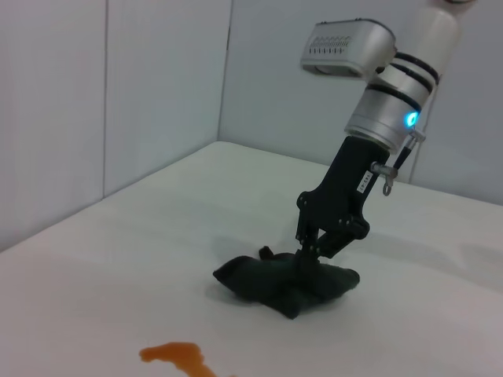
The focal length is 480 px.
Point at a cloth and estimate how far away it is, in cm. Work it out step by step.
Position in the image: (291, 283)
Edges: (274, 308), (295, 254)
Size in the image = √((295 - 274)² + (308 - 254)²) = 58 px
True size ≈ 5.9 cm
Distance from the camera = focal length · true size / size in the image = 480 · 5.9 / 58 = 48.8 cm
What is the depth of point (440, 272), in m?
0.611
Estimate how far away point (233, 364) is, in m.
0.410
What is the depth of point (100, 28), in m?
0.576
